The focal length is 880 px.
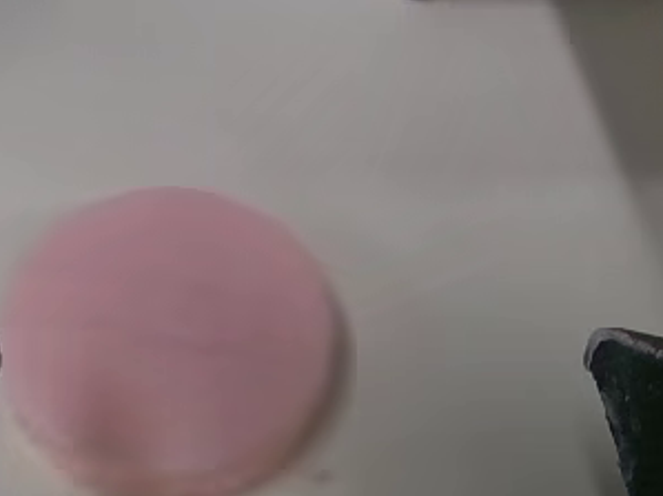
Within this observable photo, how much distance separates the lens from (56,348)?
13.6 cm

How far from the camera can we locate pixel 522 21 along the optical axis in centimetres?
21.3

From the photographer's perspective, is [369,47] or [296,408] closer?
[296,408]

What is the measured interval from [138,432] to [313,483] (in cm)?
2.9

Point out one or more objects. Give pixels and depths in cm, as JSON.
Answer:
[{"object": "pink makeup sponge", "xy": [171, 342], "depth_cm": 14.0}]

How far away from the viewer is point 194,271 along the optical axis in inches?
5.83

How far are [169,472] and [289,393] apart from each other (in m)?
0.023

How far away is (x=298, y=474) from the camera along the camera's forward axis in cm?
13.8

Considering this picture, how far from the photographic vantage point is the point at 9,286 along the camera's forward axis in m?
0.145

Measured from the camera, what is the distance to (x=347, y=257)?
16.3 centimetres

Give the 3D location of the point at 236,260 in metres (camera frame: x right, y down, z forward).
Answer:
(-0.017, 0.002, 0.151)

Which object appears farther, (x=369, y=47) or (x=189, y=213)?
(x=369, y=47)

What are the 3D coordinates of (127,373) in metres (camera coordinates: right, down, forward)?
(-0.033, 0.020, 0.136)

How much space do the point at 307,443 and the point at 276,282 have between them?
2.8 cm

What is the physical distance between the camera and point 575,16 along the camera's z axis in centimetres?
21.7

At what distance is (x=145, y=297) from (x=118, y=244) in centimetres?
1.1

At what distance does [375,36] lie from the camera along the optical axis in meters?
0.204

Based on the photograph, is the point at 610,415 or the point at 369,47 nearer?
the point at 610,415
